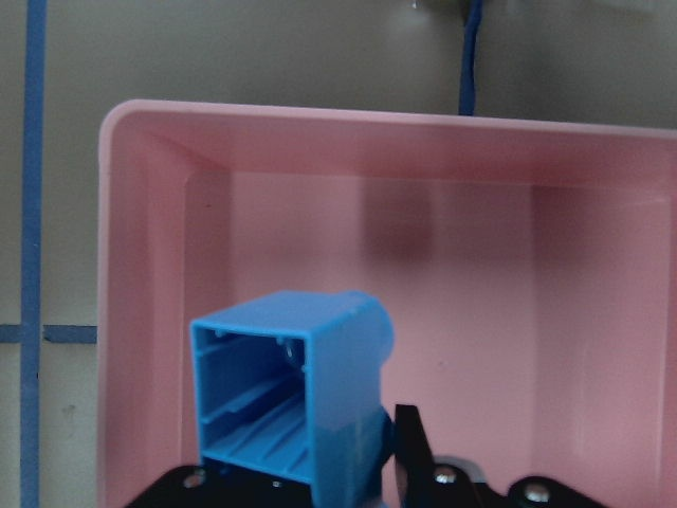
**Question:** Move the end effector until it points at the blue block @ (290, 397) — how far in each direction, sideways and vertical? [centimeters] No need to be exact.
**Answer:** left: 3 cm / up: 0 cm

